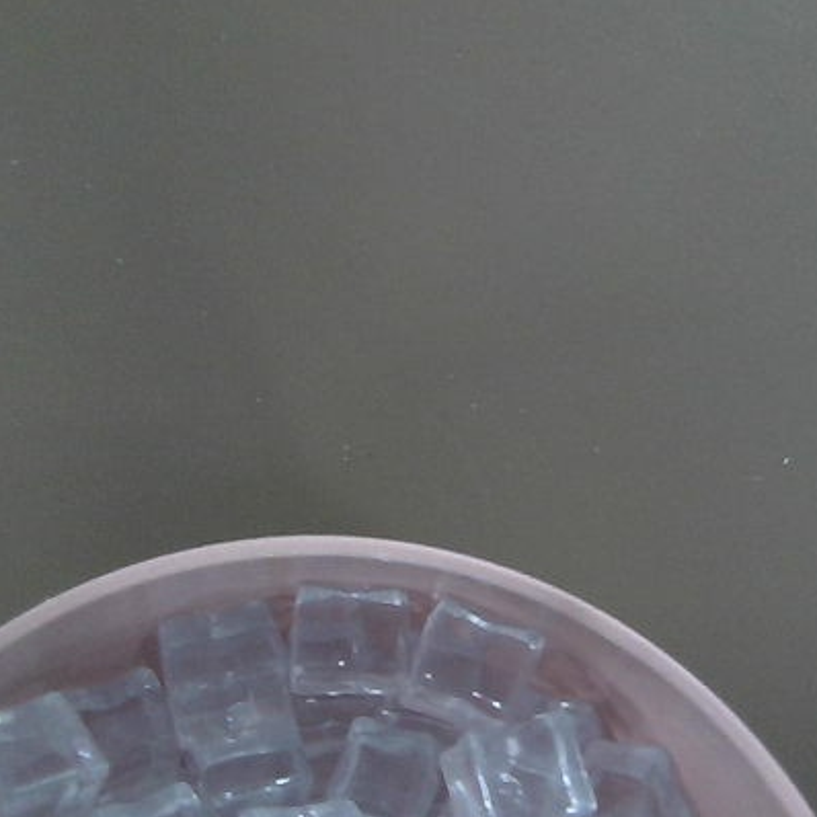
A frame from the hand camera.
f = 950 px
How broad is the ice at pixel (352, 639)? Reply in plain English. Approximately 26 mm.
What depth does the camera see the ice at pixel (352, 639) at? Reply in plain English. Roughly 205 mm.
